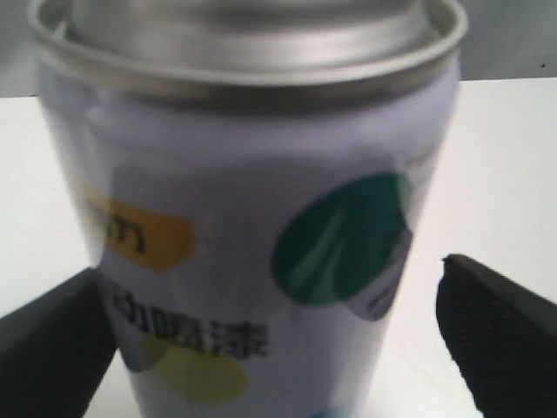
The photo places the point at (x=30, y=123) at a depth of 285 millimeters.
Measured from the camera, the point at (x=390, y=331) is 170 millimeters away.
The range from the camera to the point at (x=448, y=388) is 153 millimeters.
